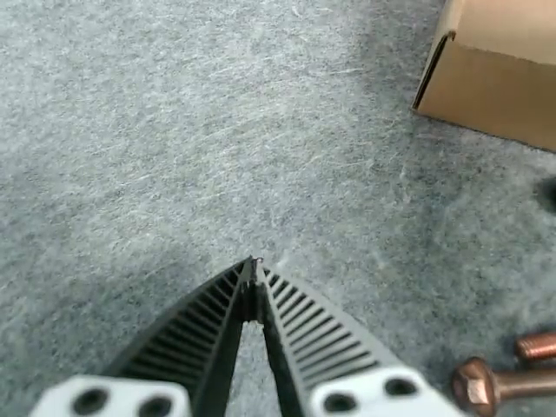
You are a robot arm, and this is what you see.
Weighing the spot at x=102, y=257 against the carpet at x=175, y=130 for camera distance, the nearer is the spot at x=102, y=257.
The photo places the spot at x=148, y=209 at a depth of 8 inches.
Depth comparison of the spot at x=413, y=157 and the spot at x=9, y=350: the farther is the spot at x=413, y=157.
